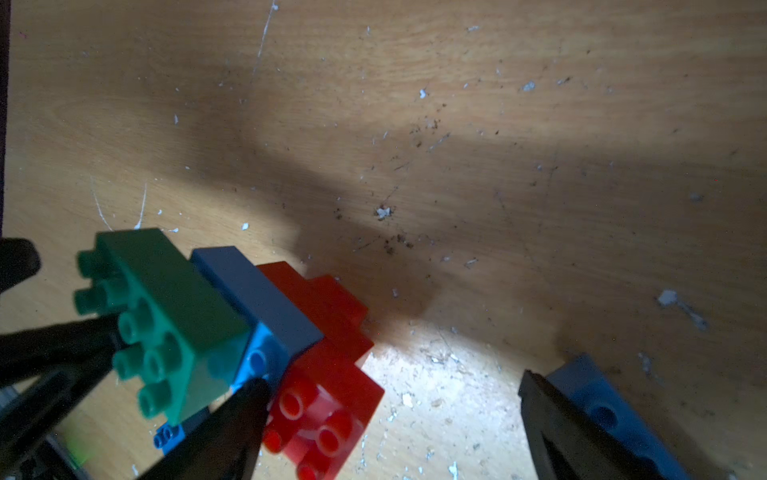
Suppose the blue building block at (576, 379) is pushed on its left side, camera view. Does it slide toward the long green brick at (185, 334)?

no

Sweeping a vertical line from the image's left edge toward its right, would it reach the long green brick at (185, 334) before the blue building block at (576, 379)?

yes

